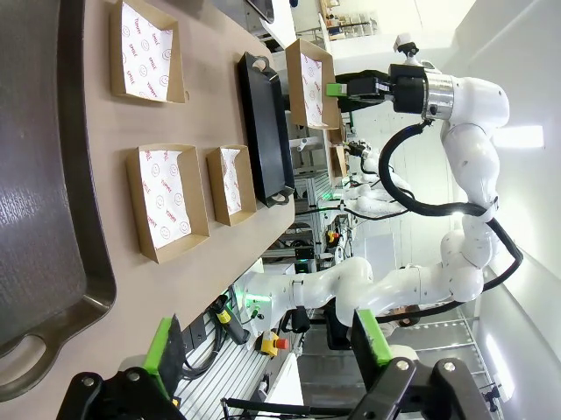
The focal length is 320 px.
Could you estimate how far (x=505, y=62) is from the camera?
7.361 feet

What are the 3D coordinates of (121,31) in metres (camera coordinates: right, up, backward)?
(-0.194, 0.234, -0.321)

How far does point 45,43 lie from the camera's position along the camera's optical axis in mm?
230

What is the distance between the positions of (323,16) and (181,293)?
181.89 inches

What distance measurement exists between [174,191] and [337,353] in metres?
4.230

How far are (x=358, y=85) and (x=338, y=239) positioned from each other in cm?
234.8

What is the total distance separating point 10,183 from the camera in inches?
8.15

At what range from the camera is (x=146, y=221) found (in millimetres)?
362

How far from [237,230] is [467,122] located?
0.507m

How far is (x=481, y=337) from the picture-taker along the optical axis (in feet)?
12.068

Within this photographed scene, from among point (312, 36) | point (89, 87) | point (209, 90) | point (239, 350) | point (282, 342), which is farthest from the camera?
point (312, 36)

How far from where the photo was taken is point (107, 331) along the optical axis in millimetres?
303

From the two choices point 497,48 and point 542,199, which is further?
point 497,48

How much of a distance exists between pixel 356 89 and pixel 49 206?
0.490 metres

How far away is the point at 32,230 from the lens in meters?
0.228

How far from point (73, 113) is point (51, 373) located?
0.253 metres

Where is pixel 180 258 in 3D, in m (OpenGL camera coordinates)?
(-0.142, -0.063, -0.459)

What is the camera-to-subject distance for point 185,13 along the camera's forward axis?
508mm

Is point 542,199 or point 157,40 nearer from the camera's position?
point 157,40

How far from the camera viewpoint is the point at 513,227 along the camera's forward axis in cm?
271.3

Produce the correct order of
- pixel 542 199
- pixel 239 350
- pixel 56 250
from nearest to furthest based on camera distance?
pixel 56 250 < pixel 239 350 < pixel 542 199

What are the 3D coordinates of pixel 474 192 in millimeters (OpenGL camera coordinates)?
(372, 46, -512)

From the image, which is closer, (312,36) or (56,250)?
(56,250)
